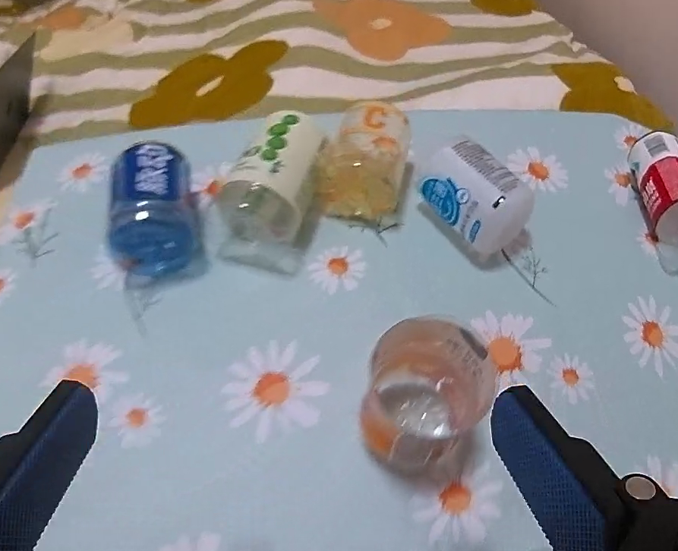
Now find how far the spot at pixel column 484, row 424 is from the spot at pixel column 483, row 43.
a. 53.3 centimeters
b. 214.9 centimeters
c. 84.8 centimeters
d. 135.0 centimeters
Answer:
c
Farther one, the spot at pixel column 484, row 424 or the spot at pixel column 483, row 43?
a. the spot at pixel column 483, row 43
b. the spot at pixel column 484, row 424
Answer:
a
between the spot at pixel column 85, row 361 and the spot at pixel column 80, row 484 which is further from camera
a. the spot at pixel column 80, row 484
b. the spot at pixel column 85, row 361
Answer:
b
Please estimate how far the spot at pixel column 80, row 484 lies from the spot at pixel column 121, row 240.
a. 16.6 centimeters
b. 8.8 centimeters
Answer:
a
